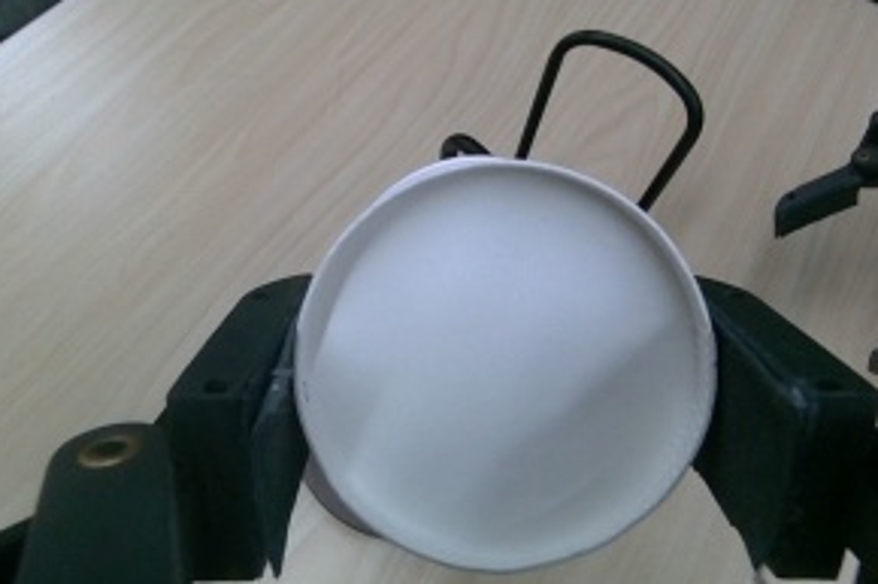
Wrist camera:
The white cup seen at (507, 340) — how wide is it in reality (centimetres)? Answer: 5.2
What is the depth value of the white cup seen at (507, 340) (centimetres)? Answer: 8.5
